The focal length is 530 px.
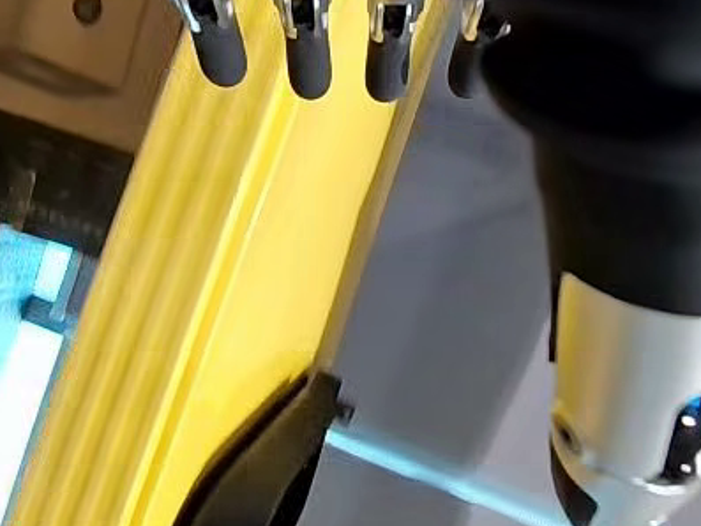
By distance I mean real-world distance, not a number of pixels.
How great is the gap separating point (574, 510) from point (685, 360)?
56 mm

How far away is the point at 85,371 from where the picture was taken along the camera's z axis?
8.61 inches

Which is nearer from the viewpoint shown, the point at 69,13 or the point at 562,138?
the point at 562,138

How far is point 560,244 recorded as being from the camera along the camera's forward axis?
0.079 meters

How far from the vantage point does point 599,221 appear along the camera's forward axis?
70mm

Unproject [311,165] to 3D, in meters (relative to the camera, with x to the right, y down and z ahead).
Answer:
(-0.020, -0.051, 0.272)

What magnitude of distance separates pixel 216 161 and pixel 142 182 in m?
0.030

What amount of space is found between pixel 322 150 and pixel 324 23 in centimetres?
15.1

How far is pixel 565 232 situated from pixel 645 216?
1.2cm

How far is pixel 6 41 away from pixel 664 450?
57.2 centimetres

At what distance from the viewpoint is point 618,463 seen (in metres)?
0.099

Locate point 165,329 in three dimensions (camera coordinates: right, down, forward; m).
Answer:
(-0.073, 0.025, 0.218)

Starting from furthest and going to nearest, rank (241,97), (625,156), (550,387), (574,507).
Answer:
(550,387) → (241,97) → (574,507) → (625,156)

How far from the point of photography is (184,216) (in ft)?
0.704

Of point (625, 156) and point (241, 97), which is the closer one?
point (625, 156)

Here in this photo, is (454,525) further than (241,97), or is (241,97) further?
(454,525)

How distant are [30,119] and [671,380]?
53.8 cm

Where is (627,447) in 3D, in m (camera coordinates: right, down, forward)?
(0.049, 0.032, 0.095)

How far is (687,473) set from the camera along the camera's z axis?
9.5cm

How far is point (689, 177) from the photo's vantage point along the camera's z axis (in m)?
0.058

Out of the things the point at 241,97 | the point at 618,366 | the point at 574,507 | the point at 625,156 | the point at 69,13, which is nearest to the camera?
the point at 625,156

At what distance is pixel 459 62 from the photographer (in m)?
0.120

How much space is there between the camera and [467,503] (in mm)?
912
